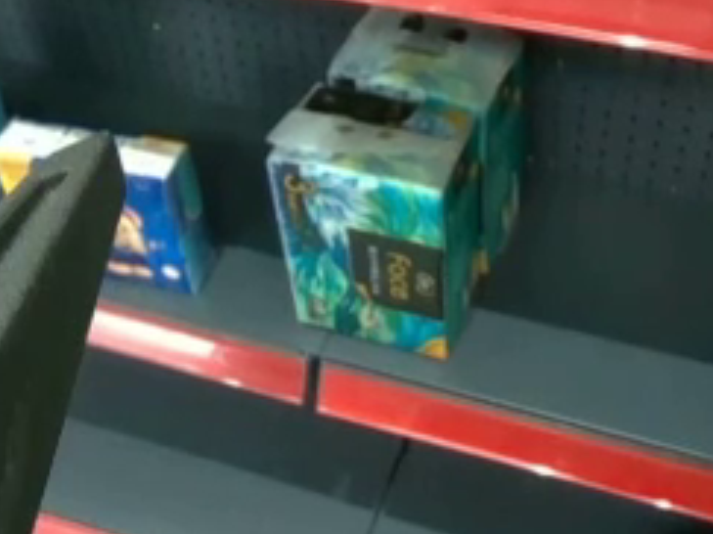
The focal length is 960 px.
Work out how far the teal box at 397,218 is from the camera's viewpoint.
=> 66 cm
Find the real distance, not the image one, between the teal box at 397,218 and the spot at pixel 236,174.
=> 28 cm
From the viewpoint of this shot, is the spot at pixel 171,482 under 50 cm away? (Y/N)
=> N
